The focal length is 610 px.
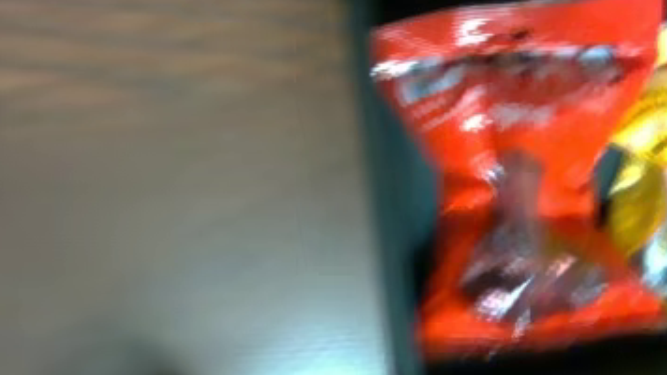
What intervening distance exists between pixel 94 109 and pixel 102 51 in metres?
0.025

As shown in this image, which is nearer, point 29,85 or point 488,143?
point 488,143

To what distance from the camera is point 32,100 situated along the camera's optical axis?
28.2 centimetres

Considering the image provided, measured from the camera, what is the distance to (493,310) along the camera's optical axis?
23.8 centimetres

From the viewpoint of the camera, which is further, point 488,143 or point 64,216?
point 64,216

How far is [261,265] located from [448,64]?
0.406 feet

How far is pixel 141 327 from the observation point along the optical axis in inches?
11.28

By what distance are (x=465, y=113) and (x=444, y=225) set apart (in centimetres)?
5.5

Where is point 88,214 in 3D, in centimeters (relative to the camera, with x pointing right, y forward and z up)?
(-10.6, 28.4, -1.3)

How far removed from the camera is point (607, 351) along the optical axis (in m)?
0.259

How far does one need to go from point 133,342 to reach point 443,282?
144mm

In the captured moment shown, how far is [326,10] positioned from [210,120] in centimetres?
7.1

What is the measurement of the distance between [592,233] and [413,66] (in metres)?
0.104

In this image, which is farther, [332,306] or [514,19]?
[332,306]

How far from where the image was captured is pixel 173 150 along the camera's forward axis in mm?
283

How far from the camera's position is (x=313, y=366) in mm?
288

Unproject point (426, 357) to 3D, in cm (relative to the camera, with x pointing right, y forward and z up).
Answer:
(3.9, 24.8, -7.1)

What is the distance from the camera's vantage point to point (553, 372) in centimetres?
25.1

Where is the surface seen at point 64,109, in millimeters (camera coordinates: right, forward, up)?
(-113, 282, 32)

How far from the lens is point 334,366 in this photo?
0.944 ft

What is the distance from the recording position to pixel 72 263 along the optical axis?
0.936 feet
